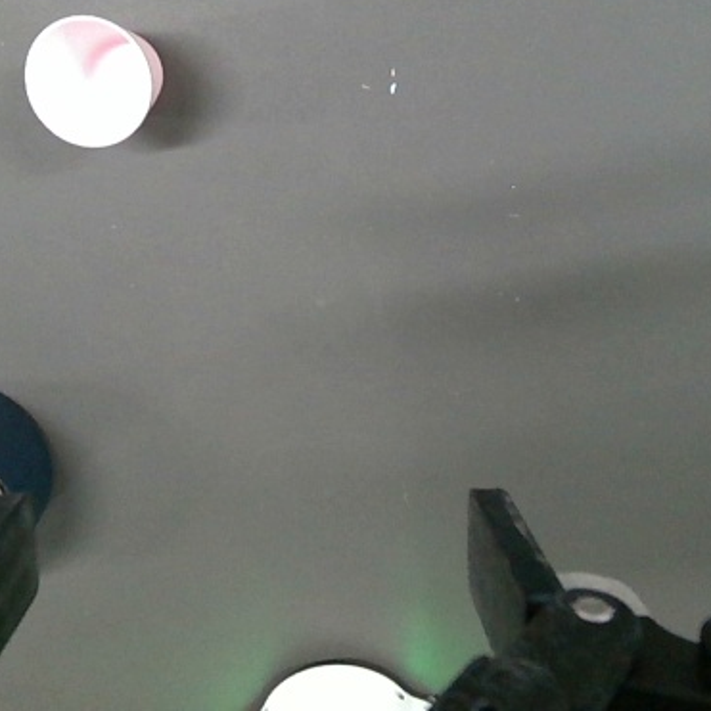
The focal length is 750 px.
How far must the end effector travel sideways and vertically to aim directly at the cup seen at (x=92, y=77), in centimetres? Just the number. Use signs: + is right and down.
-13.3, -15.6

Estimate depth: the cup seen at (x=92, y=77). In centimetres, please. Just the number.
50.9

